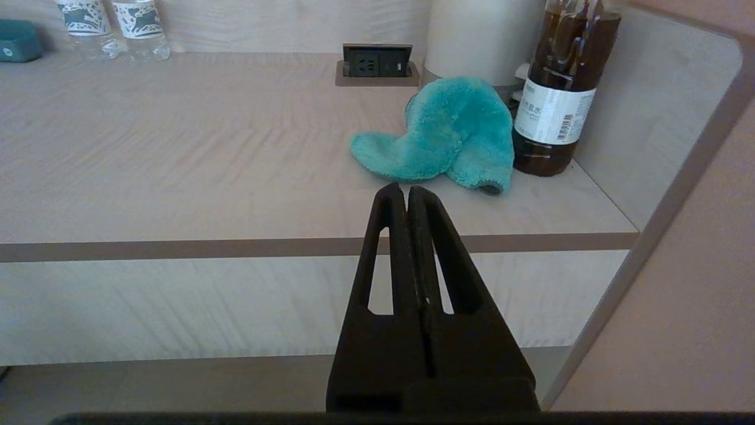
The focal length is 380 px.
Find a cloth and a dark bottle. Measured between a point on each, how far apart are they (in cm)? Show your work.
Cloth: at (439, 136), depth: about 36.8 cm
Dark bottle: at (554, 100), depth: about 33.3 cm
Gap in the image plane: about 10.0 cm
Depth gap = 36.8 - 33.3 = 3.5 cm
Total distance = sqrt(gap in the image plane^2 + depth gap^2) = sqrt(10.0^2 + 3.5^2) = 10.6 cm
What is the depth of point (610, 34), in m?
0.298
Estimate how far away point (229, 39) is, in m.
0.688
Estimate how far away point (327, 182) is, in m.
0.382
